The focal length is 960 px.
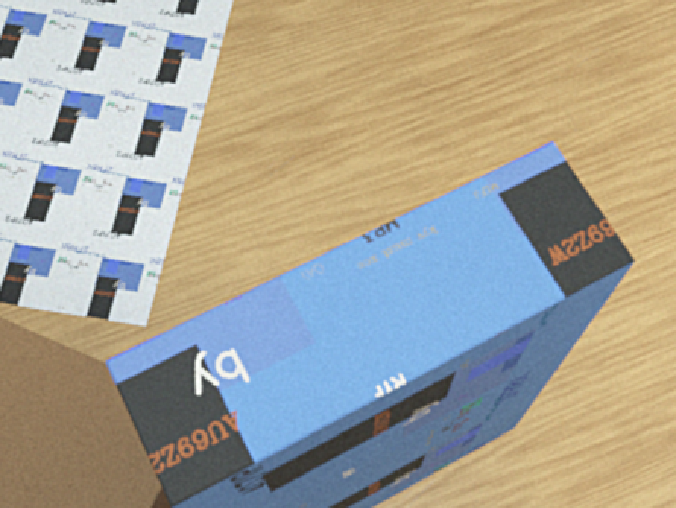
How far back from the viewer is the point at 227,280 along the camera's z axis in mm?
646

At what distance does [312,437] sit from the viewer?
1.067 ft

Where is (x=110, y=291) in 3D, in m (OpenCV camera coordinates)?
(-0.150, 0.025, 0.644)

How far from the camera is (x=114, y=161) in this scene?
681 mm

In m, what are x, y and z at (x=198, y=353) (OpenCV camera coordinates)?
(-0.047, 0.034, 0.330)

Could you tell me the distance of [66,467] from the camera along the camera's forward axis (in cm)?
55.1

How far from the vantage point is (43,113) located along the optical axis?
696mm

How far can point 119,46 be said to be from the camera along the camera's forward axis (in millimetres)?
717

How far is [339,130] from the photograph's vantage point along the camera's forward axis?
0.688 meters

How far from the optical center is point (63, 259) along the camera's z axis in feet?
2.144

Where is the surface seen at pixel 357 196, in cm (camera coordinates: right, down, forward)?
(1.4, -3.9, 66.8)

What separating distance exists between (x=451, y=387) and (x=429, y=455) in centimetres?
14.9

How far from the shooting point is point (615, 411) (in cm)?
60.8
